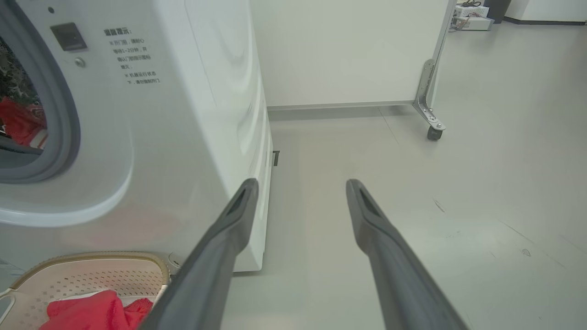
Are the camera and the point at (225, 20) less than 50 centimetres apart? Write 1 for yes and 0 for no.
1
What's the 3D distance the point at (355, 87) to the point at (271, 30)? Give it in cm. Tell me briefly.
Best guess: 35.8 centimetres.
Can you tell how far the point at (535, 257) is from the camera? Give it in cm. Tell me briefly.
It's roughly 45.7 centimetres from the lens.
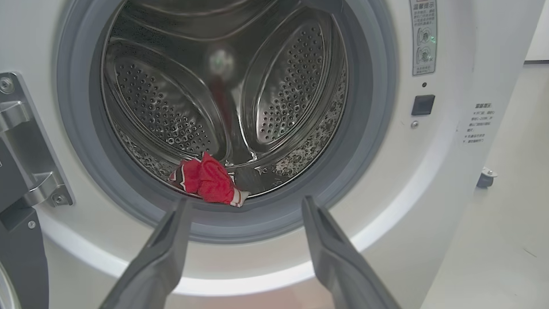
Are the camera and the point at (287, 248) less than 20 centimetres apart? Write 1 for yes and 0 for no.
0
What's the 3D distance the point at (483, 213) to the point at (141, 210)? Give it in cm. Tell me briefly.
Best guess: 96.8 centimetres.
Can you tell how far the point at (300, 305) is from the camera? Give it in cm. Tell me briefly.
It's roughly 40.7 centimetres from the lens.
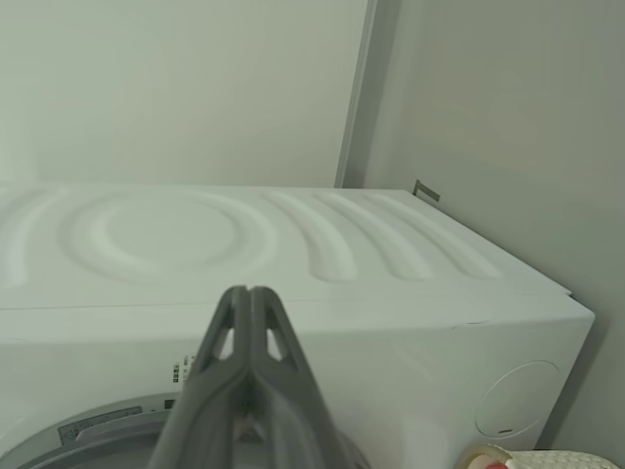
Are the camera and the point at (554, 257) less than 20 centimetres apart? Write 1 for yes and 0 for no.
0
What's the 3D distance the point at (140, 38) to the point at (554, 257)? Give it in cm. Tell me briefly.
Best guess: 50.5 centimetres.
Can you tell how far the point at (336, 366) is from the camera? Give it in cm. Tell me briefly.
It's roughly 30.6 centimetres from the lens.
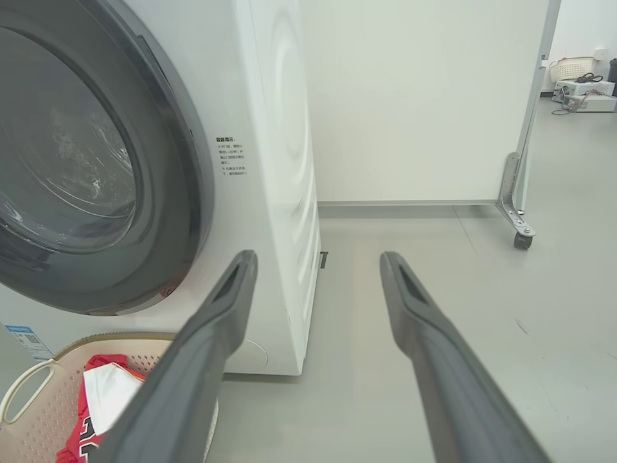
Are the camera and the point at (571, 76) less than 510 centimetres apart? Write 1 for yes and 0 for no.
1
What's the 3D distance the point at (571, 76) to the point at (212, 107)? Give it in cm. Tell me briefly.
Best guess: 326.1 centimetres.
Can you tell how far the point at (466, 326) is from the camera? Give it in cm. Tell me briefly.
It's roughly 68.0 centimetres from the lens.
